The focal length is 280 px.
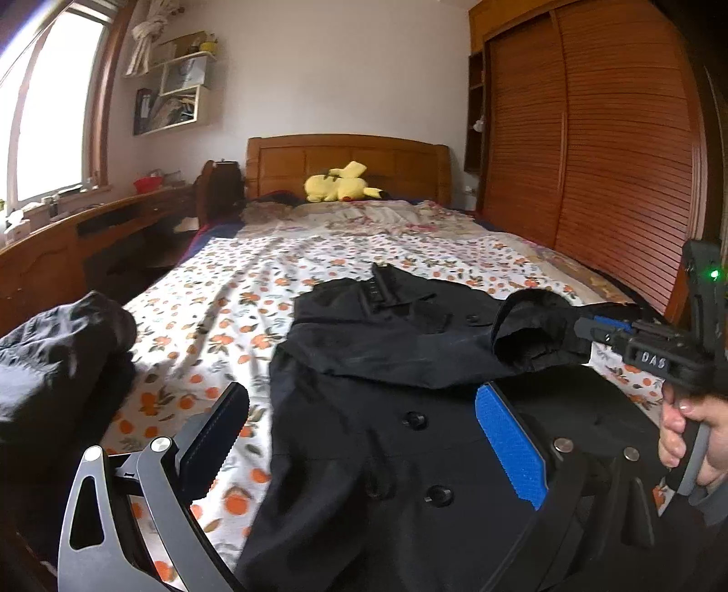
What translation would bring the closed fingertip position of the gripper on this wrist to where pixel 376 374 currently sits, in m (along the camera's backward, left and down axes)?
(-0.224, -0.018, 0.052)

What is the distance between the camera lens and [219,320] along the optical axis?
47.5 cm

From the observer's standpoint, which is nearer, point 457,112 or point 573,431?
point 573,431

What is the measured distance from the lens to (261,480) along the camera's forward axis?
0.705ft

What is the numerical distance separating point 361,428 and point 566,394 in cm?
27.8

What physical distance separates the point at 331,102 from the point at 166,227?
141.2 centimetres

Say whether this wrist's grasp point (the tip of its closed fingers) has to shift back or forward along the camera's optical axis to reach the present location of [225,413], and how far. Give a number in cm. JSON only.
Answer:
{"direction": "back", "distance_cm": 4.4}

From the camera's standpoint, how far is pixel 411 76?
1.589 meters

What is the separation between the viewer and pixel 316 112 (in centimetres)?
165.4

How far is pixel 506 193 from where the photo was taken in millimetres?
1420

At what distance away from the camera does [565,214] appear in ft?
3.173

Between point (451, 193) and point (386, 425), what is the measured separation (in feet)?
6.741

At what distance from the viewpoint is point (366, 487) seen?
0.696ft

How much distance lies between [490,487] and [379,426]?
0.452ft

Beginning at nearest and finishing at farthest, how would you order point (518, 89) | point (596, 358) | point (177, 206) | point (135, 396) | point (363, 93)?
point (135, 396) < point (596, 358) < point (518, 89) < point (177, 206) < point (363, 93)

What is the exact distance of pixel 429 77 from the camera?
5.250ft

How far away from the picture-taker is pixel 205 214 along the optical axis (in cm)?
109.7

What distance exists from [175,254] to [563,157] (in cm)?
181.6

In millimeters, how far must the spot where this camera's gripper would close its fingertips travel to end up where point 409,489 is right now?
162

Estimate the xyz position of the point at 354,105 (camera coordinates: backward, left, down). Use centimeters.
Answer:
(-166.6, 6.1, -147.2)

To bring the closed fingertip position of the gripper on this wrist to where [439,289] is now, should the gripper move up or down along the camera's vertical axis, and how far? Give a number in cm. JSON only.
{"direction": "up", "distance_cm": 7.4}

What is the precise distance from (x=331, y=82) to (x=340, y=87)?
0.258 feet

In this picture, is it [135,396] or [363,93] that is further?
[363,93]

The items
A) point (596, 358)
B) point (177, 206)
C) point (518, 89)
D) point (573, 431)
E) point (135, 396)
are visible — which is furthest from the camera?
point (177, 206)

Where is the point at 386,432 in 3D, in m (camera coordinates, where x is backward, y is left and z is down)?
(-0.279, -0.025, 0.134)

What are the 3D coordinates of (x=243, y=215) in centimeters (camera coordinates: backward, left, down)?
(-138.9, 65.8, -50.5)

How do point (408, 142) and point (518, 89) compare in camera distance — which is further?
point (408, 142)
